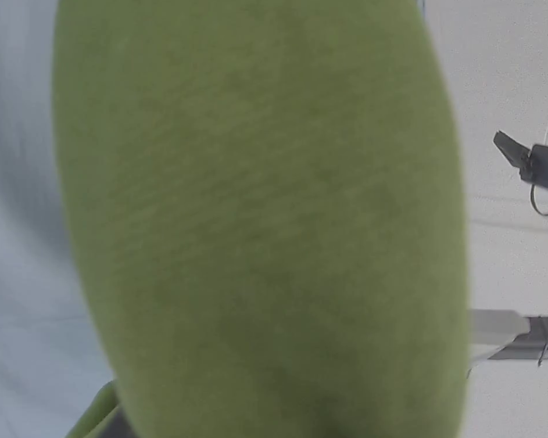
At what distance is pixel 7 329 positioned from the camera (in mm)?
119

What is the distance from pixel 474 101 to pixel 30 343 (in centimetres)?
97.3

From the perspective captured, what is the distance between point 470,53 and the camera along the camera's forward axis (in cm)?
67.7

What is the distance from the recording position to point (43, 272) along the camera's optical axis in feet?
0.425

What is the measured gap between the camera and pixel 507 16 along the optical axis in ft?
1.908

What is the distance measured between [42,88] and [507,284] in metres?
1.060

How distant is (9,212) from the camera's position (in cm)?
10.9

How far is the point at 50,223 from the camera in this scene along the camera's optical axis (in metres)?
0.127

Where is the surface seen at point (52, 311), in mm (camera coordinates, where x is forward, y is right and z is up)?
(138, -114, -56)

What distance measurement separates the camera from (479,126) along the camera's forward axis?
721 mm

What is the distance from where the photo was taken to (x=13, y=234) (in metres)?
0.114

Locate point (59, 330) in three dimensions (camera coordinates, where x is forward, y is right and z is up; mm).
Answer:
(143, -113, -68)

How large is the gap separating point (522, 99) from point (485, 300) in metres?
0.568

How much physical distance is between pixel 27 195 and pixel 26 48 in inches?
2.71

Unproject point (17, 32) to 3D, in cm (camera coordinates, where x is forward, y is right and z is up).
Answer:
(8.7, -11.4, 7.5)

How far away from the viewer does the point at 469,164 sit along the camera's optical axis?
0.764m
